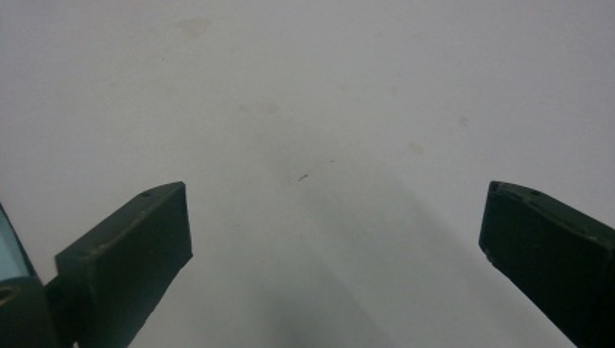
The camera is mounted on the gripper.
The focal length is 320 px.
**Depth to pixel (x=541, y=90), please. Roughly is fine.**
220 mm

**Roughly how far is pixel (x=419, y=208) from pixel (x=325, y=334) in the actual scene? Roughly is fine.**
78 mm

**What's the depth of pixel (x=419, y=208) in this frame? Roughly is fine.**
164 mm

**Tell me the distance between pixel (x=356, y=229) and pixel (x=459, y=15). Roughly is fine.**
215 mm

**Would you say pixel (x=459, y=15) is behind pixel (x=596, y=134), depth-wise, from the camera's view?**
yes

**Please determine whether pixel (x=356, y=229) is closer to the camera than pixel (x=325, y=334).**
no

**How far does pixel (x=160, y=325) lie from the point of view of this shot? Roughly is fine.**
125 mm

